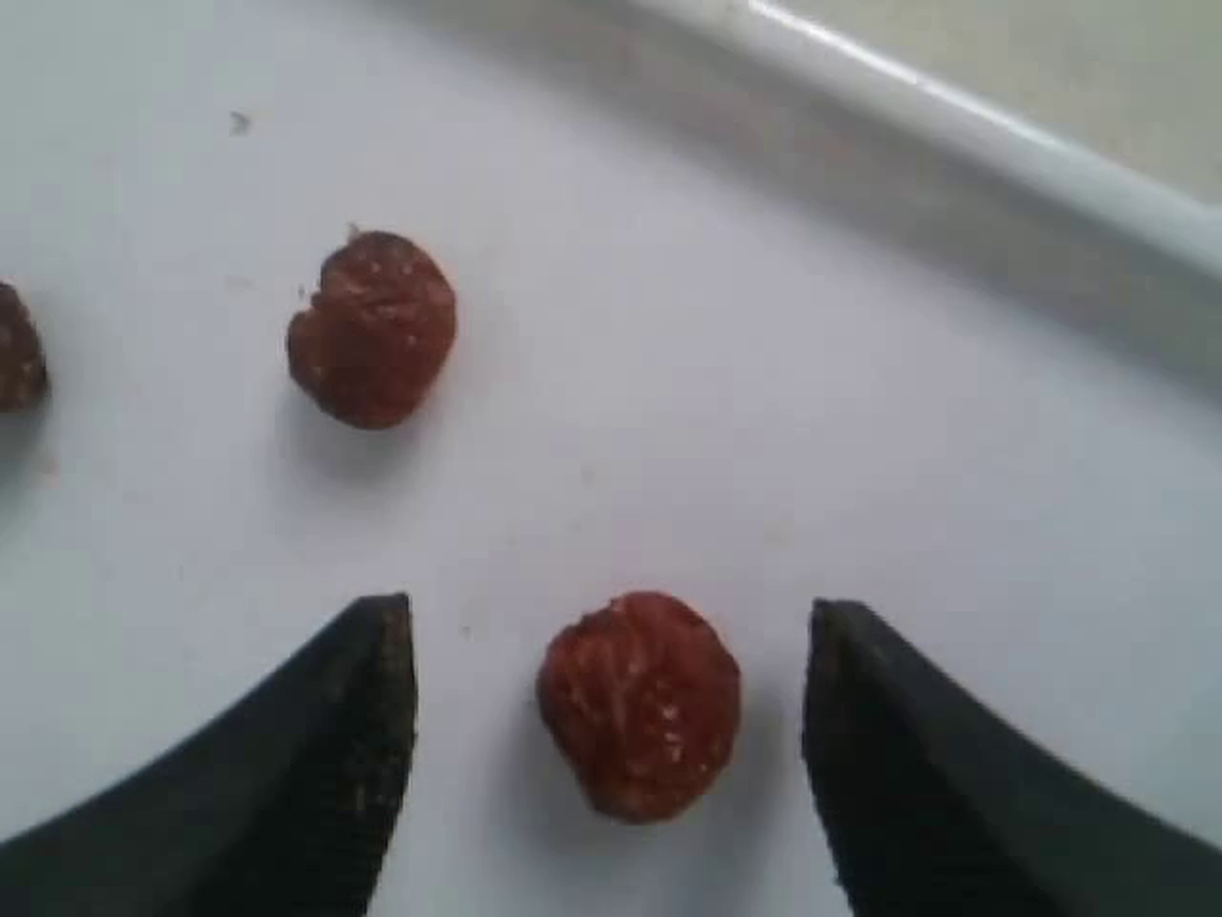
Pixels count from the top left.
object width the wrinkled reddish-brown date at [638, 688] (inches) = 1.0
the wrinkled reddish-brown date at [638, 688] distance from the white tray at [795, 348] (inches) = 2.0
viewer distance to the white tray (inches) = 5.1
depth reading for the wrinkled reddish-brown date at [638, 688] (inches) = 4.6
